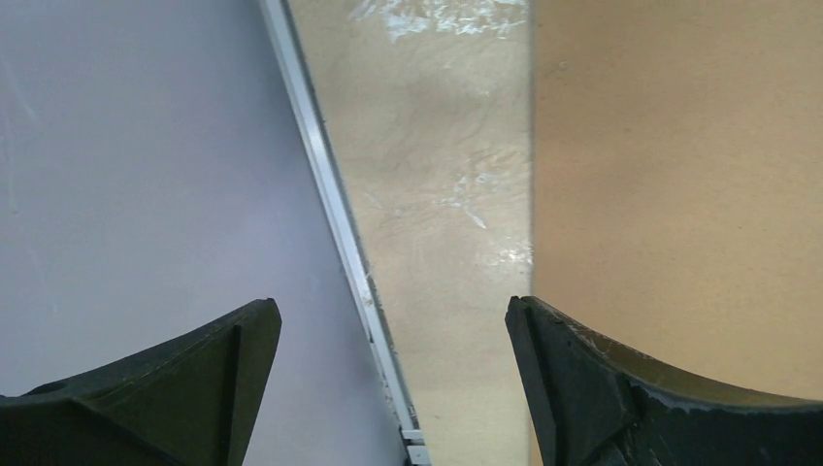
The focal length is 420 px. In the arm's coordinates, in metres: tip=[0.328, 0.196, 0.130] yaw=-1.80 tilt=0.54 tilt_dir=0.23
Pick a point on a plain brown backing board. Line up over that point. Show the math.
Plain brown backing board: pixel (678, 83)
Where the gripper would land: (452, 216)
Offset right in the image ≈ 0.108 m
Offset up in the image ≈ 0.078 m
Image right, in the arm's axes = (cos(yaw), sin(yaw)) = (cos(-1.80), sin(-1.80)) = (-0.227, -0.974)
Image up, in the arm's axes = (-sin(yaw), cos(yaw)) = (0.974, -0.227)
Move = offset right × image right + offset up × image up = 0.108 × (-0.227, -0.974) + 0.078 × (0.974, -0.227) = (0.051, -0.123) m
New position = tip + move = (0.328, 0.196) + (0.051, -0.123) = (0.379, 0.073) m
Distance to move = √(0.051² + (-0.123)²) = 0.133 m
Lined up to begin with (within 0.02 m)? 0.133 ≥ 0.02, so no
